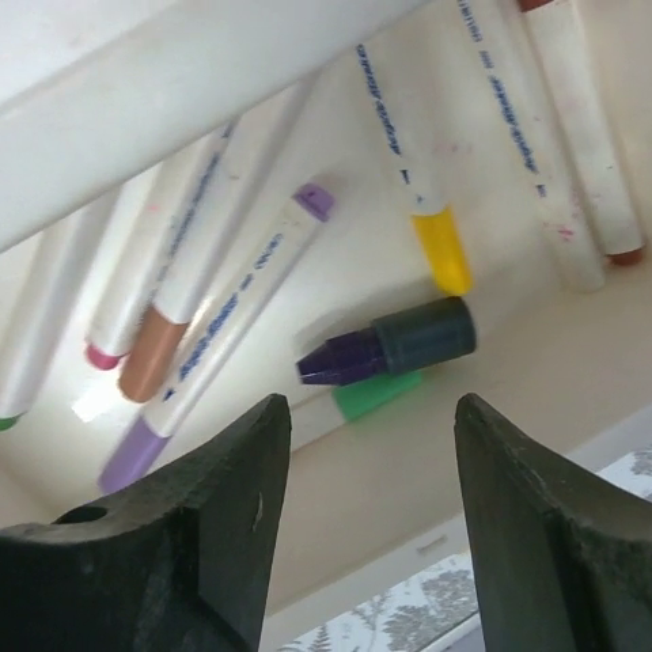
Q: narrower than 4.2 cm, the small dark-capped tube?
A: yep
Q: How far does the small dark-capped tube extend at its longest (cm)? Reply in plain English.
A: 5.8 cm, roughly.
Q: I want to know how far the small dark-capped tube at pixel [423, 336] is from the white marker pen at pixel [219, 332]. I need it in cm. Reply in plain English.
A: Best guess: 6.4 cm.
